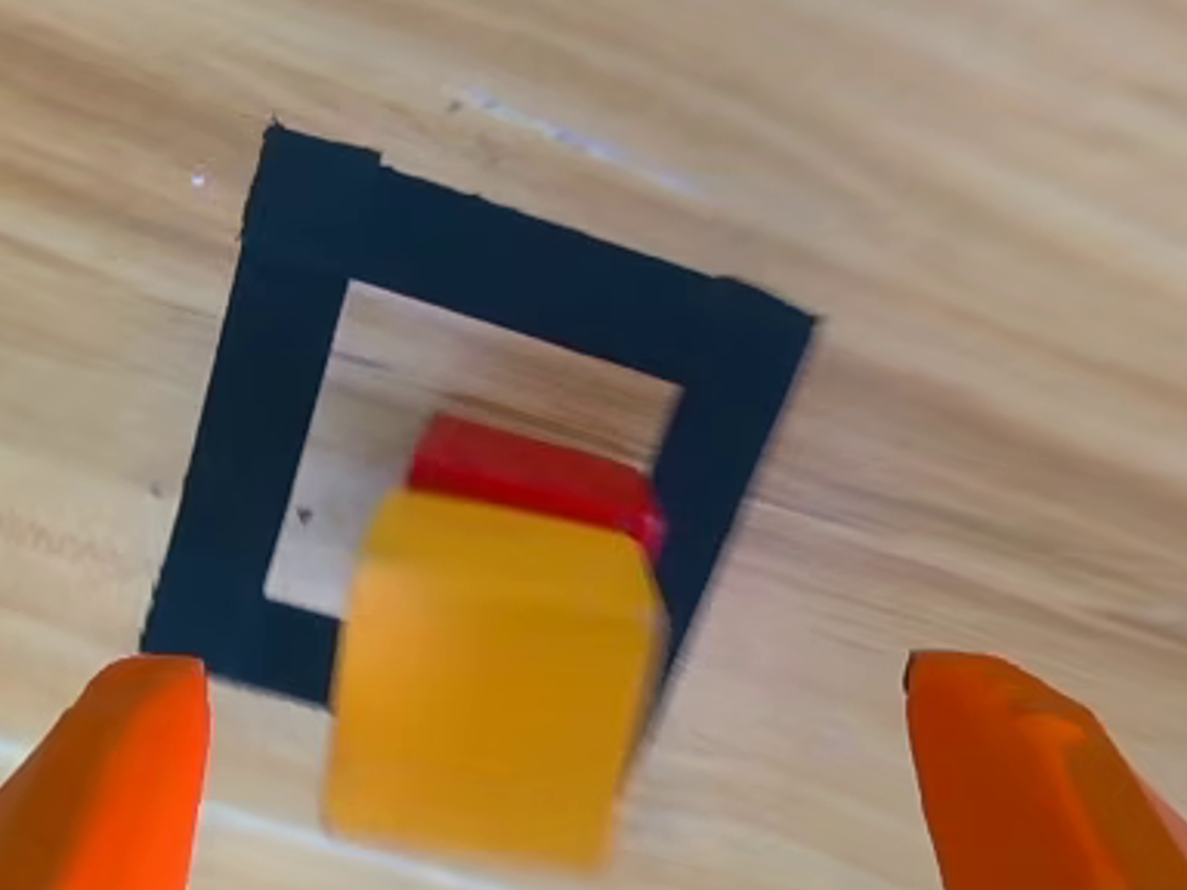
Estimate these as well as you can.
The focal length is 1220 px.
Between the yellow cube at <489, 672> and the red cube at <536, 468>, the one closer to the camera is the yellow cube.
